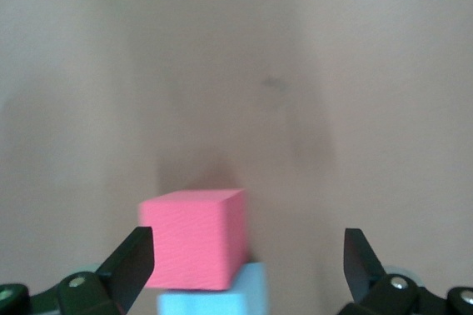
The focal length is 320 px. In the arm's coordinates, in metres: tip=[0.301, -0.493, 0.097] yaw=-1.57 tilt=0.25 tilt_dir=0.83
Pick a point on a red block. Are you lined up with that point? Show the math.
Red block: at (198, 225)
Where the gripper would land: (280, 209)
Gap right in the picture ≈ -0.047 m
Gap up in the picture ≈ -0.001 m
Picture right, in the arm's axes = (cos(yaw), sin(yaw)) = (cos(-1.57), sin(-1.57)) = (0.001, -1.000)
Picture up, in the arm's axes = (-sin(yaw), cos(yaw)) = (1.000, 0.001)
Move = gap right * picture right + gap up * picture up = -0.047 * (0.001, -1.000) + (-0.001) * (1.000, 0.001) = (-0.001, 0.047) m
Goal = tip + move = (0.301, -0.493) + (-0.001, 0.047) = (0.300, -0.446) m
Distance to move = sqrt((-0.001)^2 + 0.047^2) = 0.047 m
Lined up (within 0.02 m)? 0.047 >= 0.02, so no
